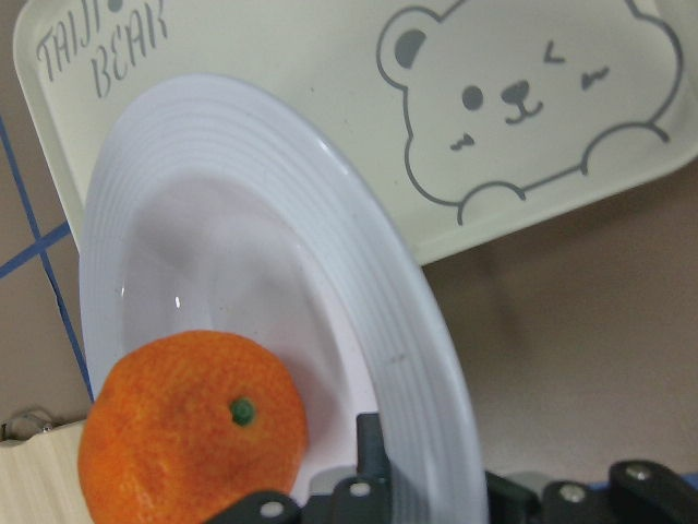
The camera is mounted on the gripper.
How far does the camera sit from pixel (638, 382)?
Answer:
208 millimetres
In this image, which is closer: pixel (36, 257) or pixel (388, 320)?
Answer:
Pixel (388, 320)
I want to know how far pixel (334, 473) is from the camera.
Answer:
160 millimetres
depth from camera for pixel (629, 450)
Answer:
212 millimetres
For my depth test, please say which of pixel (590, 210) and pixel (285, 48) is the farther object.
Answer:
Pixel (285, 48)
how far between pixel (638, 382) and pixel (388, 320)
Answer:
148 millimetres
